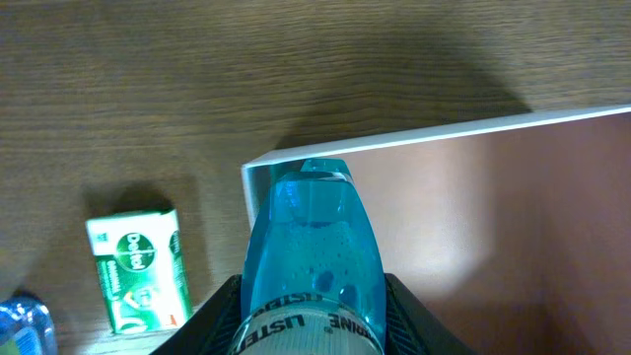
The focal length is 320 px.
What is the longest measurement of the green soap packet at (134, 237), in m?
About 0.087 metres, I think.

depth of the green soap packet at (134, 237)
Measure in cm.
Close to 21.9 centimetres.

